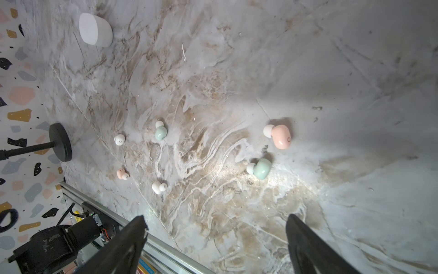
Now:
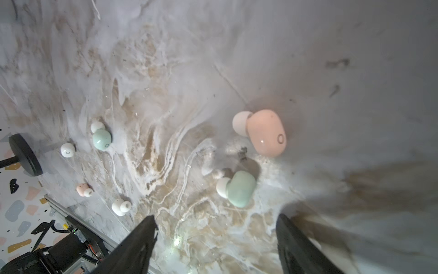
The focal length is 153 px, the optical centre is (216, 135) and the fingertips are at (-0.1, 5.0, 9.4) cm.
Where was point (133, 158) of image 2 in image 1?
[181, 149]
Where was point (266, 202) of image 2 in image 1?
[275, 180]
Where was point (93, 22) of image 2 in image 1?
[179, 61]
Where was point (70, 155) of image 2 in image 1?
[121, 144]
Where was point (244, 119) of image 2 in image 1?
[270, 128]
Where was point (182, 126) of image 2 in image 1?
[228, 129]
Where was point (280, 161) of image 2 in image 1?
[287, 154]
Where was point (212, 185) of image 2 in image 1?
[241, 169]
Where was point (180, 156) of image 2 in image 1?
[221, 148]
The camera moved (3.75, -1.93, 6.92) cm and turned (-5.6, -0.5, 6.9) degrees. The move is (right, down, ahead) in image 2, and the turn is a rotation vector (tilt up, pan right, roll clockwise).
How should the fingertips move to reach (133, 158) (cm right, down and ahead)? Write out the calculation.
Match in image 1: (181, 149)
Lens distortion: small
With the camera's turn undone = (181, 149) rotated by (5.6, 0.5, -6.9) degrees = (184, 138)
Parallax in x = 184 - 133 = 51 px
Pixels from centre = 184 - 216 = -32 px
Depth = (focal length * move right - pixels from centre * move ahead) / parallax = (153 * 3.75 - (-32) * 6.92) / 51 = (573.75 - (-221.44)) / 51 = 795.19 / 51 = 15.6 cm
Right of the camera ≈ -8.4 cm
Down from the camera ≈ 2.2 cm
From the fingertips = (right, down, depth) - fingertips = (-8.4, 2.2, 15.6) - (-0.1, 5.0, 9.4) = (-8.3, -2.8, 6.2) cm
Between the fingers? no
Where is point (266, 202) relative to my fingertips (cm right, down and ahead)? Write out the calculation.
Match in image 1: (275, 180)
Lens distortion: small
With the camera's turn undone = (275, 180) rotated by (5.6, 0.5, -6.9) degrees = (279, 157)
Parallax in y = 157 - 202 = -45 px
Pixels from centre = 157 - 135 = 22 px
Depth = (focal length * move down - pixels from centre * move ahead) / parallax = (153 * (-1.93) - 22 * 6.92) / (-45) = (-295.29 - 152.24) / (-45) = -447.53 / (-45) = 9.9 cm
Right of the camera ≈ 3.2 cm
Down from the camera ≈ 4.1 cm
From the fingertips = (right, down, depth) - fingertips = (3.2, 4.1, 9.9) - (-0.1, 5.0, 9.4) = (3.3, -0.9, 0.5) cm
Between the fingers? maybe
